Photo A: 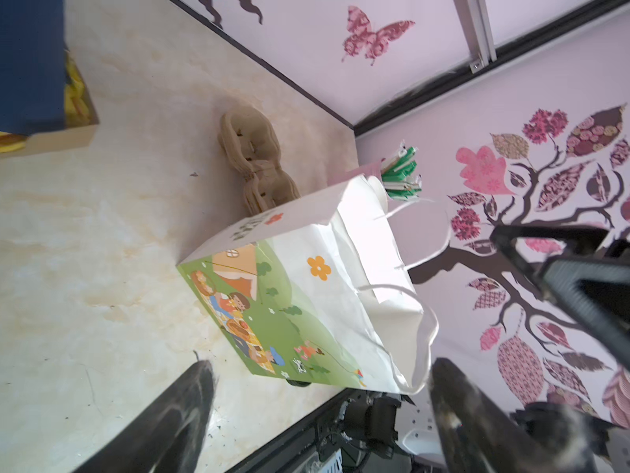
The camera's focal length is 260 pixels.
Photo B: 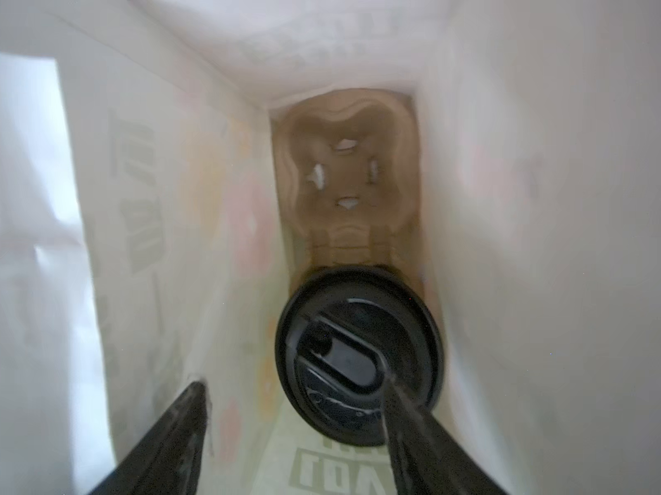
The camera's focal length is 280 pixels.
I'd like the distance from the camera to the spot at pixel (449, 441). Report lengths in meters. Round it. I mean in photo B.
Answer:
The estimated depth of the spot at pixel (449, 441) from the camera is 0.07 m.
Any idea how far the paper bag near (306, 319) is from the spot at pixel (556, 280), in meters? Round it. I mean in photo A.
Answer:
The spot at pixel (556, 280) lies at a distance from the paper bag near (306, 319) of about 0.22 m.
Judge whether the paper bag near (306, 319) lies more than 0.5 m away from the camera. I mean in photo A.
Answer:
No
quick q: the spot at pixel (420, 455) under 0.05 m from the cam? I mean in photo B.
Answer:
No
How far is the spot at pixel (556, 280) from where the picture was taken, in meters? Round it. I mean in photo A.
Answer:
The camera's distance to the spot at pixel (556, 280) comes out to 0.15 m.
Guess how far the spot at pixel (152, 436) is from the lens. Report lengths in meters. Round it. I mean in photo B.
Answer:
The depth of the spot at pixel (152, 436) is 0.07 m.
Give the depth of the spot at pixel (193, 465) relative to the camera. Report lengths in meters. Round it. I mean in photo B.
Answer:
The spot at pixel (193, 465) is at a depth of 0.08 m.
